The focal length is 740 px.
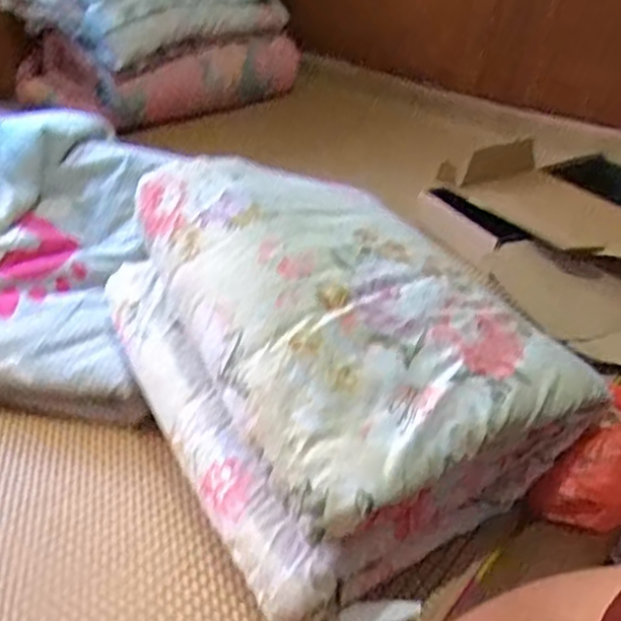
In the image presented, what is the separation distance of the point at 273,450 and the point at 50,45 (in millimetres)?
1474

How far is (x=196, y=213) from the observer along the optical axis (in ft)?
2.801

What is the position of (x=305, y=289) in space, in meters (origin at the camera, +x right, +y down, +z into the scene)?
(-0.006, -0.023, 0.799)

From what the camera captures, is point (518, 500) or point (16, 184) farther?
point (16, 184)

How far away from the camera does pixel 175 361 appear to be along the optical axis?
895mm

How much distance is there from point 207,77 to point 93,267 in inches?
38.01

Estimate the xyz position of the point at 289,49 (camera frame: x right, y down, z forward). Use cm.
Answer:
(-5.6, -69.3, 200.1)

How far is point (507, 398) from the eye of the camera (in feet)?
2.563

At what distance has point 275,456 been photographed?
28.56 inches

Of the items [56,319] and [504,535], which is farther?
[56,319]

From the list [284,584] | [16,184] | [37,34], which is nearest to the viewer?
[284,584]

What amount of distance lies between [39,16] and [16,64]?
0.288 metres

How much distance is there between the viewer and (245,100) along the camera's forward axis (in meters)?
2.073

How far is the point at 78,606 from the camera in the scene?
77.5 centimetres

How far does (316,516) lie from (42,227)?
2.421 feet

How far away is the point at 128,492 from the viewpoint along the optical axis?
2.974ft

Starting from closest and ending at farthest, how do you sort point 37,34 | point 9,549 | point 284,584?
point 284,584
point 9,549
point 37,34

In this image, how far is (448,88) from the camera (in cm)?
202.7

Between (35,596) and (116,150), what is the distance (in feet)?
2.654

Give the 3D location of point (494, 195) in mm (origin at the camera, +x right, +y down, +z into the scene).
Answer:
(385, -240, 1560)

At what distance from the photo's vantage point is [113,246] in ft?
3.892

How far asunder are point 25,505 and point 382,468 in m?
0.452

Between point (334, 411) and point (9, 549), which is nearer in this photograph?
point (334, 411)
